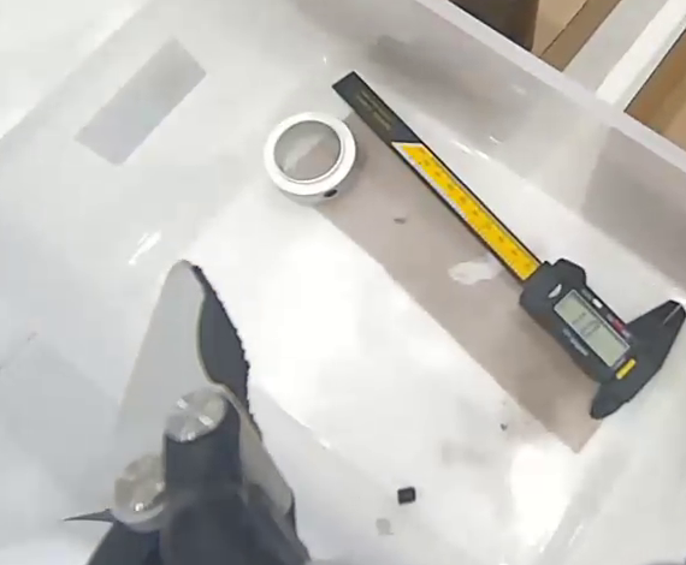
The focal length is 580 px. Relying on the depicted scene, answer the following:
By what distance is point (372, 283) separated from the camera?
0.311 metres

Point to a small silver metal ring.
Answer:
[313, 156]

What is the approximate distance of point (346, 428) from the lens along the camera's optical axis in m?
0.297

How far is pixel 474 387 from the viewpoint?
288 mm

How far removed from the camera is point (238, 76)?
1.050 ft

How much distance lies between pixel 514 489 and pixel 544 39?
256 millimetres

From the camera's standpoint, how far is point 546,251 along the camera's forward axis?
0.295 meters

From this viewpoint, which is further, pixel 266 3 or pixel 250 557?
pixel 266 3

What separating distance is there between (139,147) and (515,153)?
0.606 feet

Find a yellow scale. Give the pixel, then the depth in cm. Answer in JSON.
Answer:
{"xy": [512, 241], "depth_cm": 29.1}

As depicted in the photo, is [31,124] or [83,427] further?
[83,427]

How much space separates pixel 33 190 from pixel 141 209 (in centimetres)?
6.2

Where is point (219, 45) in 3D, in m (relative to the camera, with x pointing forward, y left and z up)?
(0.295, 0.059, 0.115)

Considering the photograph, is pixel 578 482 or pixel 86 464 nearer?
pixel 578 482

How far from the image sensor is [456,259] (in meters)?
0.303

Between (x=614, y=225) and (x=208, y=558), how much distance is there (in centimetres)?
25.9

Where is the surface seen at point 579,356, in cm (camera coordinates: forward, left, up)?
(26.5, -11.3, -3.7)

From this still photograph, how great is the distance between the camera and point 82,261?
0.328 metres

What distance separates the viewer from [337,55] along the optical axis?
1.131 ft
